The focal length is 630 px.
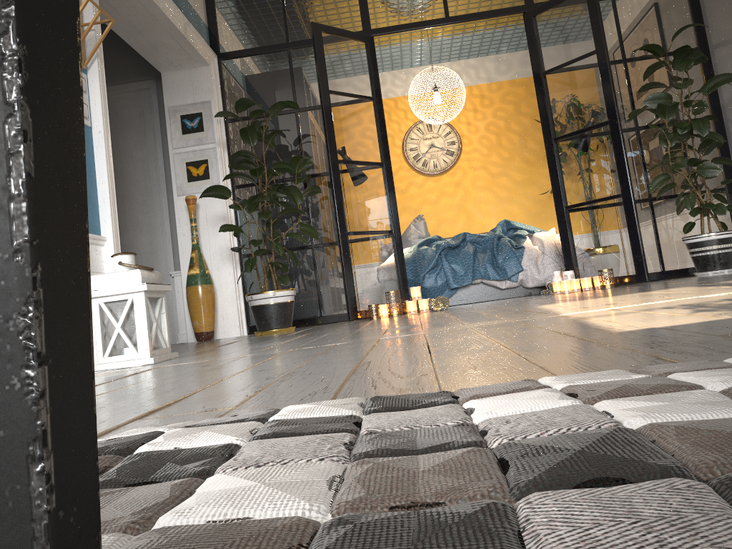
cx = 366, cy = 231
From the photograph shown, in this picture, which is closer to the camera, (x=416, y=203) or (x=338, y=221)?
(x=338, y=221)

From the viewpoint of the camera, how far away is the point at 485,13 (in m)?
5.24

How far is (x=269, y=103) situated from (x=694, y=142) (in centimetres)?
345

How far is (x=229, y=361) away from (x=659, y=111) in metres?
3.59

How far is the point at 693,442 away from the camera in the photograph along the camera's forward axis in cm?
37

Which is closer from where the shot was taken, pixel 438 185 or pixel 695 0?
pixel 695 0

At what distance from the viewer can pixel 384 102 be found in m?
7.97

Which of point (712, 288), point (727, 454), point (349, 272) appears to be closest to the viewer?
point (727, 454)

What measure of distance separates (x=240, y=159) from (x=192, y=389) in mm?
3677

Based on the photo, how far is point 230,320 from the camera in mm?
4990

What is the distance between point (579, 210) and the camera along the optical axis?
4.91 metres

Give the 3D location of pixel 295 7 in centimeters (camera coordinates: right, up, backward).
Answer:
(-60, 190, -538)

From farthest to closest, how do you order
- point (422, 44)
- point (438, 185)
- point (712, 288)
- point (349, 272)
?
point (438, 185) > point (422, 44) > point (349, 272) > point (712, 288)

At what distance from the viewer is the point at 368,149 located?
5044 millimetres

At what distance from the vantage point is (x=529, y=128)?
780cm

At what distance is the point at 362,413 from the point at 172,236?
497 centimetres

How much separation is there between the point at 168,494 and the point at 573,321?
1.59 metres

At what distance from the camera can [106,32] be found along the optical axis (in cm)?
302

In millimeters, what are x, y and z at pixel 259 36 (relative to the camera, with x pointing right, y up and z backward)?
(-908, 1659, -5376)

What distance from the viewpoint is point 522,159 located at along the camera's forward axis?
306 inches

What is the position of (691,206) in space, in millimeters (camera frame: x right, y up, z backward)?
(2262, 174, -4394)

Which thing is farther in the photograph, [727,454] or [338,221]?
[338,221]

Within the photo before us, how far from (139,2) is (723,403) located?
4.31 m
